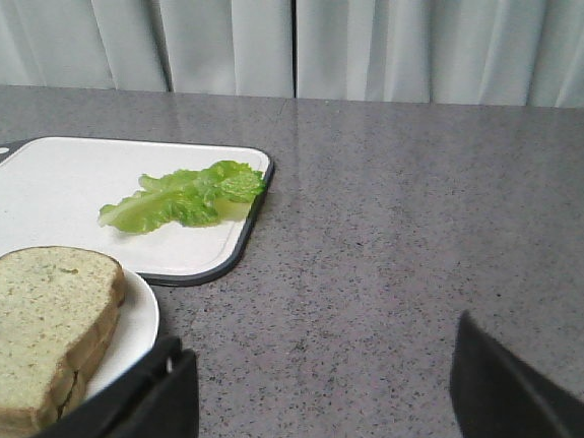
1. do i go right to grab the bread? Reply YES or NO.
NO.
2. how far forward along the gripper's axis is the lettuce relative to the finger tips
Approx. 14.2 inches.
3. Find the left/right offset of the lettuce relative to the tips of the gripper.
Left: 4.6 inches.
4. how far forward must the claw go to be level with the bread
Approx. 8.2 inches.
